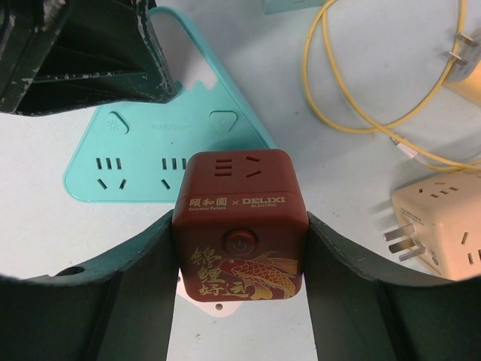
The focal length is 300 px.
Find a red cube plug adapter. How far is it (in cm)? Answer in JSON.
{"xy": [240, 234], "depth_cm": 11.4}
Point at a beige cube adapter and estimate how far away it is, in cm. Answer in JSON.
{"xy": [443, 234], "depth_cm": 17.3}
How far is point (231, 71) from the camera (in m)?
0.205
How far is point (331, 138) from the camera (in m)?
0.216
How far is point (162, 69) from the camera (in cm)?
13.6
